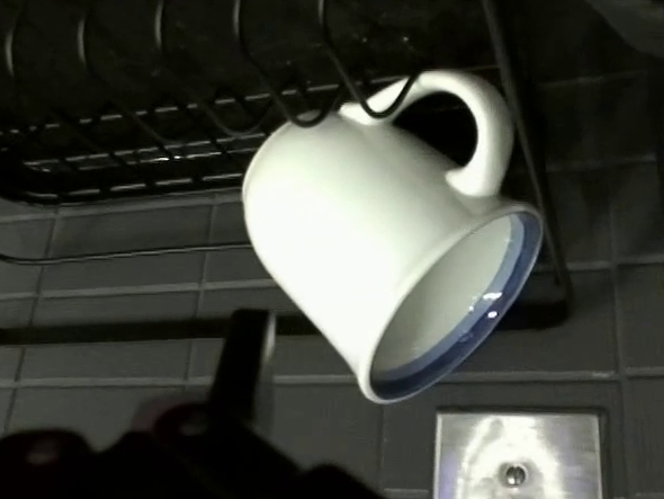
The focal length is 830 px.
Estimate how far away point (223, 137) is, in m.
0.374
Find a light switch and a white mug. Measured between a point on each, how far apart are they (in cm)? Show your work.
Light switch: pixel (521, 455), depth ≈ 32.4 cm
White mug: pixel (353, 217), depth ≈ 29.0 cm
Difference in the image plane ≈ 11.3 cm
Depth difference = 32.4 − 29.0 = 3.4 cm
Straight-line distance = √(difference in the image plane² + depth difference²) = √(11.3² + 3.4²) = 11.8 cm
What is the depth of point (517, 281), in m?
0.335
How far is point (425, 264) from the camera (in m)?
0.269
